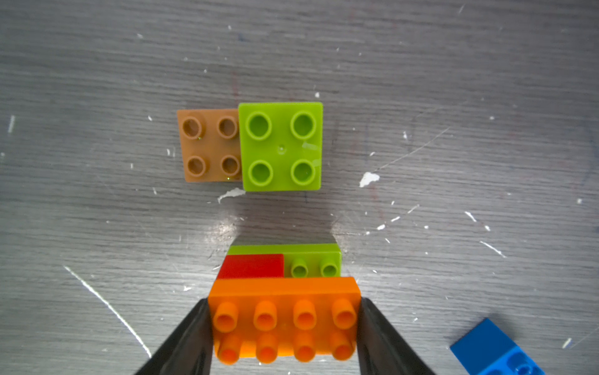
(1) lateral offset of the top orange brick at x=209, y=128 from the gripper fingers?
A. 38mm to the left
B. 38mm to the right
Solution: A. 38mm to the left
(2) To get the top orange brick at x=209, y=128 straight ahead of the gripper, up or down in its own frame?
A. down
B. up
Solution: B. up
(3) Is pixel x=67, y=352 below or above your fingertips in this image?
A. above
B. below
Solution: B. below
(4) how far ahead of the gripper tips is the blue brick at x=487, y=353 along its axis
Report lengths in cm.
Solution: 0.9cm
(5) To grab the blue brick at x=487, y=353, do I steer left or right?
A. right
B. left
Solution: A. right
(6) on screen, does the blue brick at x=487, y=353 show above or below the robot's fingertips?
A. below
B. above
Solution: A. below
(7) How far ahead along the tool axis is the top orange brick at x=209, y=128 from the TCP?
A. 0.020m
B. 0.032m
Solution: B. 0.032m
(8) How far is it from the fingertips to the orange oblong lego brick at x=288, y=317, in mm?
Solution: 9mm
